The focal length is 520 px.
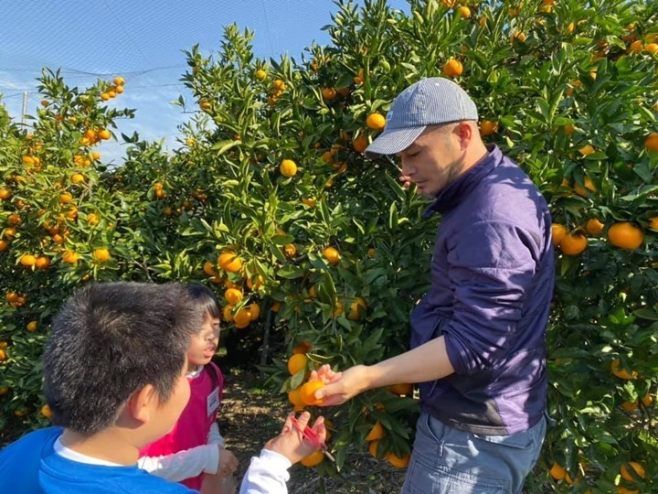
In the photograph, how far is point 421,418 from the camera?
4.36ft

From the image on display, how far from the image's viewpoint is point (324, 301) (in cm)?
163

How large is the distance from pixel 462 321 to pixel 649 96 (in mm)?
1367

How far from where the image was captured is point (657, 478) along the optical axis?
1.38m

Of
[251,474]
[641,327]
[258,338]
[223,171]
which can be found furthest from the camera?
[258,338]

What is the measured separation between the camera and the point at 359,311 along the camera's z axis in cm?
165

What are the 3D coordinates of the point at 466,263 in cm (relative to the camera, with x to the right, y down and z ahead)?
(29, 3, 107)

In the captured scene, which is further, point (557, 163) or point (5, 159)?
point (5, 159)

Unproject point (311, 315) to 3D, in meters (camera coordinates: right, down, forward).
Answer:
(-0.06, 0.24, 1.83)

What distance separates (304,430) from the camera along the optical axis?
1.14 meters

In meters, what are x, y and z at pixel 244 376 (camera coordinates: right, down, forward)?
(-0.65, 0.99, 3.96)

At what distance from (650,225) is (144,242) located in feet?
7.91

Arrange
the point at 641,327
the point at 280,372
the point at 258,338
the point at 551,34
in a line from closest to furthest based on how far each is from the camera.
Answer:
the point at 641,327 < the point at 280,372 < the point at 551,34 < the point at 258,338

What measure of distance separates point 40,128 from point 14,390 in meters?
1.69

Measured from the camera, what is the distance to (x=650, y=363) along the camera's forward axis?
131 centimetres

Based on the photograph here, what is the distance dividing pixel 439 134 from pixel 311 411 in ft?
2.81

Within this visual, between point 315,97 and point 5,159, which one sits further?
point 5,159

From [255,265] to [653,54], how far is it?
1.85 m

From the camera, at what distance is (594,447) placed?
4.75 ft

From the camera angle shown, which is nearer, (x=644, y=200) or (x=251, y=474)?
(x=251, y=474)

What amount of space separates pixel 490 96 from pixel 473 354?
142 centimetres

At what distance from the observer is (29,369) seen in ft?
9.14

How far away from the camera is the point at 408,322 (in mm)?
1672
